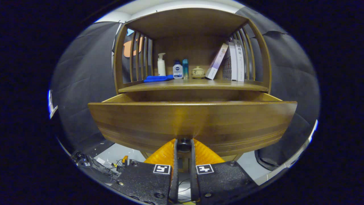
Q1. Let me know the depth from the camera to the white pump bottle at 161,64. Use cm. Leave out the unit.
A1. 48.0

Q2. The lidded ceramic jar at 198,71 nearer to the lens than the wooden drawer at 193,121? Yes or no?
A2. no

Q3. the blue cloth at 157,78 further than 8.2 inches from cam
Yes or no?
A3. yes

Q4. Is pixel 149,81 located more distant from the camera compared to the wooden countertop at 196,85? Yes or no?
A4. yes

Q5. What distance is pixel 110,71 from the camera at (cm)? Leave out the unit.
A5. 78.7

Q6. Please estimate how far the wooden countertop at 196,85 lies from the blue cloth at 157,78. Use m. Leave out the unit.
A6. 0.284

